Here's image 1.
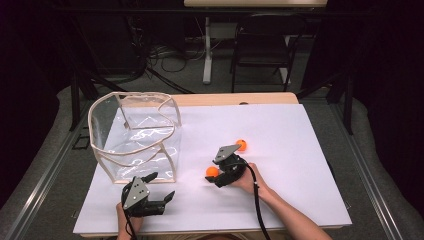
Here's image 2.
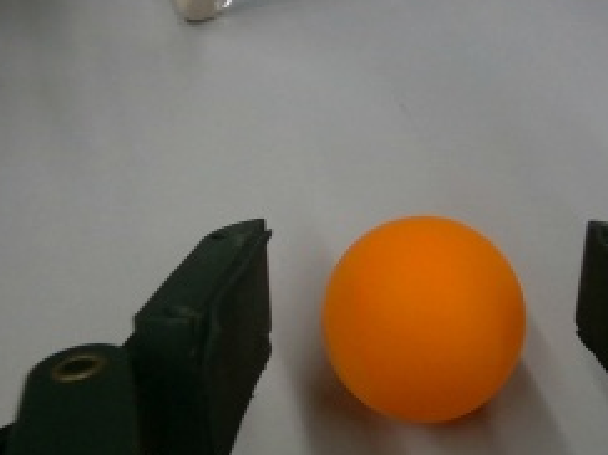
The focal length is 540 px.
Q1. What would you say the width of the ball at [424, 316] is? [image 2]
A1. Approx. 1.5 inches

